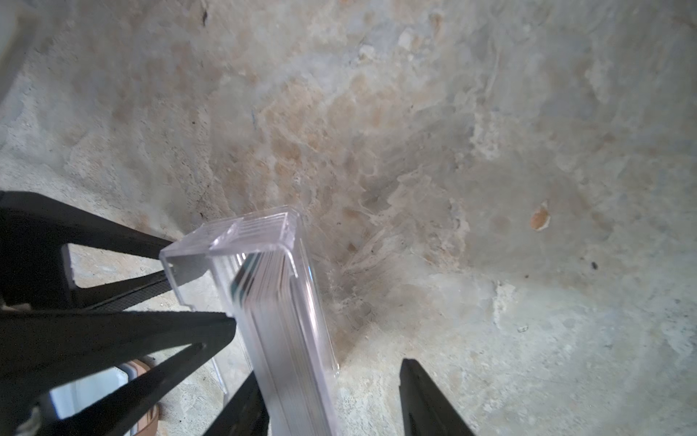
The point at (343, 140) has a depth from the camera of 5 inches.
The estimated depth of the point at (290, 69) from the camera is 4 inches.
From the lens, the point at (504, 101) is about 4 inches away.
The z-distance from the camera to the point at (320, 237) is 5 inches.
The point at (57, 150) lies at roughly 6 inches from the camera.
Looking through the camera, the point at (529, 268) is about 5 inches away.
The depth of the point at (506, 126) is 4 inches.
